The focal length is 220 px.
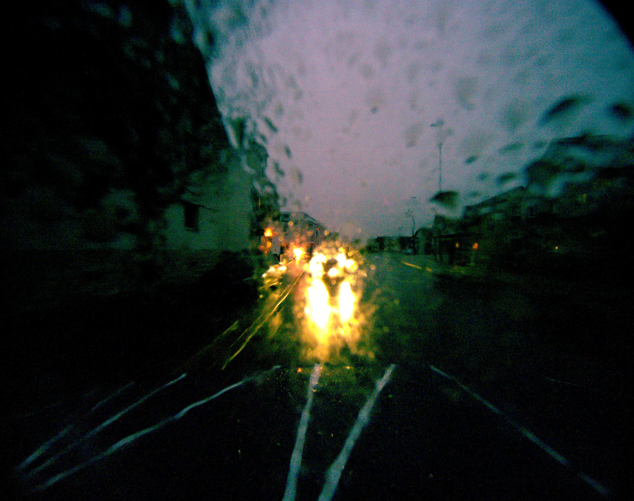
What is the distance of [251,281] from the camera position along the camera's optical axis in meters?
6.32

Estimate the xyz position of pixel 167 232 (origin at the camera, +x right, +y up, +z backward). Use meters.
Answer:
(-5.48, 0.76, -8.09)

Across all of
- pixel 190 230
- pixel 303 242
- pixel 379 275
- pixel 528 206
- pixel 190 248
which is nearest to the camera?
pixel 190 248

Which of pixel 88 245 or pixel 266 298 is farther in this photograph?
pixel 266 298

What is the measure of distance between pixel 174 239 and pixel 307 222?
58.7 meters

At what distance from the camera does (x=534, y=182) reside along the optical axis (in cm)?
2655

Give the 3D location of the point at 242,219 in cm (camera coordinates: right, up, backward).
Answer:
(-548, 242, -1606)

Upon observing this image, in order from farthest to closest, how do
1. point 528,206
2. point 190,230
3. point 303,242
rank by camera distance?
point 303,242
point 528,206
point 190,230

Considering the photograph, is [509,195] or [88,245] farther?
[509,195]

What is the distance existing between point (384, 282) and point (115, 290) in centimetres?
968

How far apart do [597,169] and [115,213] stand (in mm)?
32850

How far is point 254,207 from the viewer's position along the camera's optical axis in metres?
17.7

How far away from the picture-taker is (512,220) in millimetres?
39954

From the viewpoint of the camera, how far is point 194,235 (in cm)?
958

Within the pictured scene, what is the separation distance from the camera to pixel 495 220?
133 feet

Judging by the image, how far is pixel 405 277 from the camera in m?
12.1

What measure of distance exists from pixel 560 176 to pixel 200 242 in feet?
111

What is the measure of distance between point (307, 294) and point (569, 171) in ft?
99.8

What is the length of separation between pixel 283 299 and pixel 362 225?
15.4 m

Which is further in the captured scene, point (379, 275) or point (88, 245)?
point (379, 275)

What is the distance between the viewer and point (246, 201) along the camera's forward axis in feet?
52.4

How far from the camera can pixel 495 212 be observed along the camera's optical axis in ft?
133

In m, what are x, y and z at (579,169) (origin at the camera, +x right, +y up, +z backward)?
(24.29, 7.76, -20.69)
